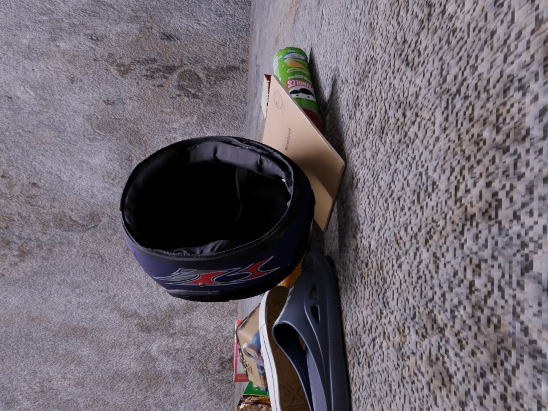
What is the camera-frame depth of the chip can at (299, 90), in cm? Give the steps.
Opposite edges: (299, 48), (319, 130)
True span across the line of sight ≈ 15.0 cm
Apparent span = √((319 - 299)² + (130 - 48)²) = 84 px
Focal length ≈ 520 px
Depth = focal length × true span / apparent span = 520 × 15.0 / 84 = 92.9 cm
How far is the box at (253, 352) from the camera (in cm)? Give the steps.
Opposite edges: (256, 306), (264, 391)
True span across the line of sight ≈ 16.3 cm
Apparent span = √((264 - 256)² + (391 - 306)²) = 85 px
Depth = focal length × true span / apparent span = 520 × 16.3 / 85 = 99.7 cm
